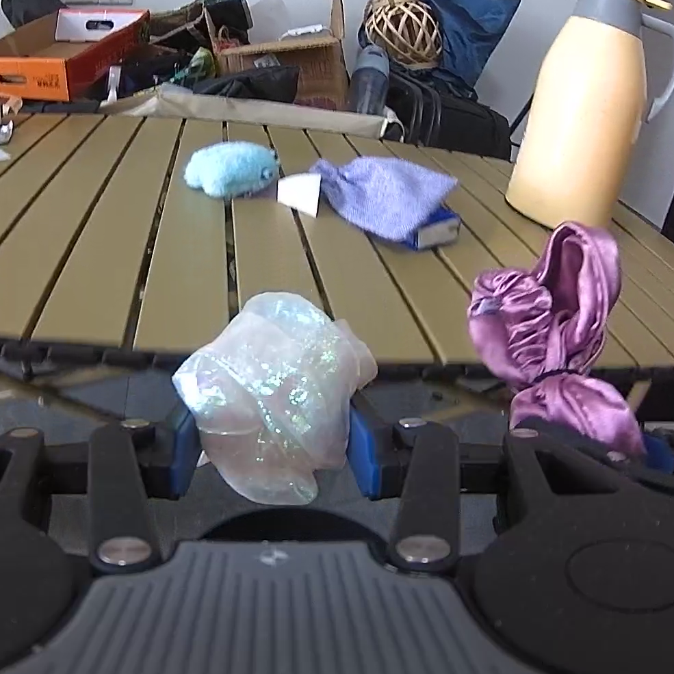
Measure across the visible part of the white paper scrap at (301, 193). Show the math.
True span ~ 4.0 cm
Endpoints: (277, 190), (319, 196)
Span in pixels = sqrt((319 - 277)**2 + (196 - 190)**2) = 42 px
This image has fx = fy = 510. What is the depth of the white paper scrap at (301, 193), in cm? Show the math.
Distance from the camera = focal length * true span / span in pixels = 510 * 4.0 / 42 = 48.6 cm
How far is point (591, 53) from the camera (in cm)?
44.2
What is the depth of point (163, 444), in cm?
10.1
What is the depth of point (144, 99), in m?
0.740
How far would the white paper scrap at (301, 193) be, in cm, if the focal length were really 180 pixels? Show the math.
Distance from the camera = focal length * true span / span in pixels = 180 * 4.0 / 42 = 17.1 cm
